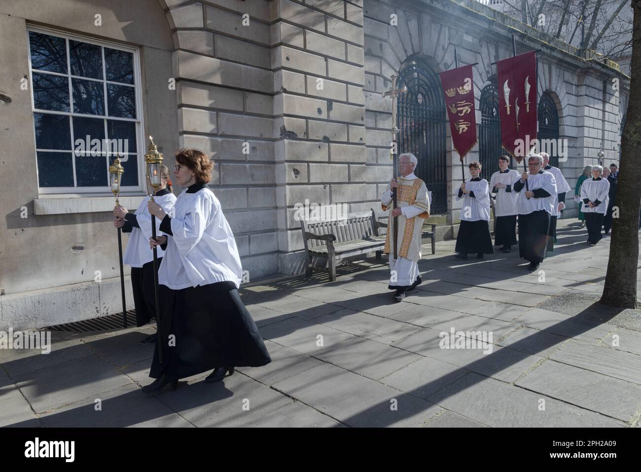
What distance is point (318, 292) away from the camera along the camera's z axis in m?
6.88

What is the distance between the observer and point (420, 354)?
4.25 m

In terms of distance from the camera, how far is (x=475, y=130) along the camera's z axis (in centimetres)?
987

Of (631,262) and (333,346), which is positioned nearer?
(333,346)

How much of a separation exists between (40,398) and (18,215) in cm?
270

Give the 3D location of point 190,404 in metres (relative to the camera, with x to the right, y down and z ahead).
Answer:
(-0.98, 1.28, 3.41)

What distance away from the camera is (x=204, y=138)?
7035 millimetres

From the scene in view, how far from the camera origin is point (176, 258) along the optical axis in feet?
12.0

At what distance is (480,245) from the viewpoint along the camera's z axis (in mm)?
9375

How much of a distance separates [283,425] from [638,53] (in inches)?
218

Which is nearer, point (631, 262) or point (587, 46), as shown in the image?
point (631, 262)

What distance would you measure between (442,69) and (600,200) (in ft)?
17.4

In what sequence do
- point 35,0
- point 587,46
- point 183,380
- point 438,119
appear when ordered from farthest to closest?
point 587,46 > point 438,119 > point 35,0 > point 183,380

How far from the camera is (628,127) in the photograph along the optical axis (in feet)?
17.3

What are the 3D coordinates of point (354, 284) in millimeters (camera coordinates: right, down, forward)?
(551, 796, 7332)

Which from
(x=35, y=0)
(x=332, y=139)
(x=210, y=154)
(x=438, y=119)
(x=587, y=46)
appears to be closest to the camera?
(x=35, y=0)

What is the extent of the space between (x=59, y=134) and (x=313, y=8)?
16.6ft

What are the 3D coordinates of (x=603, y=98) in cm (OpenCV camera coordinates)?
(1329, -646, 2109)

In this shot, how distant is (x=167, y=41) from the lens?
6746mm

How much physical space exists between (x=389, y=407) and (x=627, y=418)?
1.57m

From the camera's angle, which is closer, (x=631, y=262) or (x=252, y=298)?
(x=631, y=262)

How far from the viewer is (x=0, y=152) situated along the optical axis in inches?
204

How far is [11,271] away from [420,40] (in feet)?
34.0
